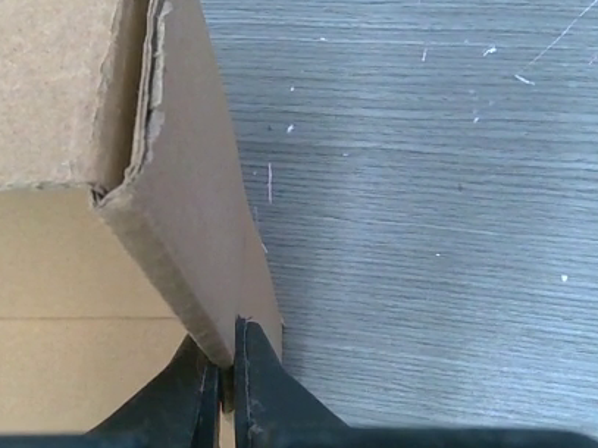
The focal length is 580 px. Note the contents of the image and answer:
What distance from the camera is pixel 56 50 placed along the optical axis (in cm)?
7.6

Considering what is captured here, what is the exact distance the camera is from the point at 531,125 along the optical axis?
0.24 m

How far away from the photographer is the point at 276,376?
0.10m

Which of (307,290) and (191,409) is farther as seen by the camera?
(307,290)

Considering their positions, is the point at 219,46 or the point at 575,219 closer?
the point at 575,219

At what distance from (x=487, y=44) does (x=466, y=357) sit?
0.421ft

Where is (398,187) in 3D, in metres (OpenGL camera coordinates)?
(0.041, 0.015, -0.247)

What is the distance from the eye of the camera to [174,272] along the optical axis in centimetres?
8.3

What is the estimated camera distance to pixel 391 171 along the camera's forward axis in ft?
0.81

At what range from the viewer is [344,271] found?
9.63 inches

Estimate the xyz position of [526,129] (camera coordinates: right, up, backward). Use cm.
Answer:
(9.1, 3.7, -24.5)

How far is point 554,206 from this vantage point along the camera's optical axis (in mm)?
240

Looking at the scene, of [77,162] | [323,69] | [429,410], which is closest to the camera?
[77,162]

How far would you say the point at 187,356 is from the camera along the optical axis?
0.364ft

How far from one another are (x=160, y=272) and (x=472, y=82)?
20.1 cm

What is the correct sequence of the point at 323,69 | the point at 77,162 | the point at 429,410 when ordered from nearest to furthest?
the point at 77,162
the point at 429,410
the point at 323,69

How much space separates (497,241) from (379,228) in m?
0.05

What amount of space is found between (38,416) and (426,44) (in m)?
0.23

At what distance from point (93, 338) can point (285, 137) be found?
0.396ft

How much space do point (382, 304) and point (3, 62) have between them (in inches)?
7.46

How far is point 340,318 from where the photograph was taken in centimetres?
24.2

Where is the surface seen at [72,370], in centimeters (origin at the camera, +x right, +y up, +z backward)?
(-9.8, -6.4, -23.8)

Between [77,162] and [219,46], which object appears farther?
[219,46]
